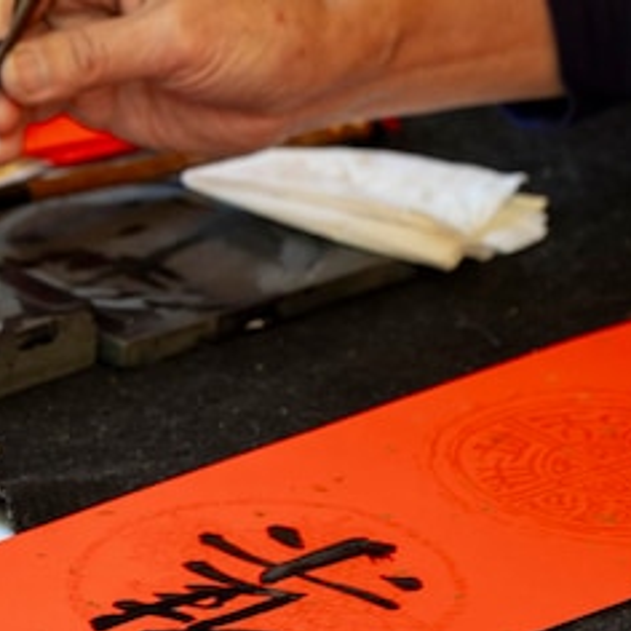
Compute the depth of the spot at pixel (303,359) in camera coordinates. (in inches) About 56.1 in.
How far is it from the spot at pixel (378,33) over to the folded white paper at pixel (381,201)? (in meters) About 0.069 m.
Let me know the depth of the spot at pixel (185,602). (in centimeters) About 124.2 cm.
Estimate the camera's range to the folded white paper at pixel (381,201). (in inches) About 59.6 in.
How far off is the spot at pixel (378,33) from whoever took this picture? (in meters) About 1.516 m.
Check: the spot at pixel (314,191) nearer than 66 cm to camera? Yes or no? No.
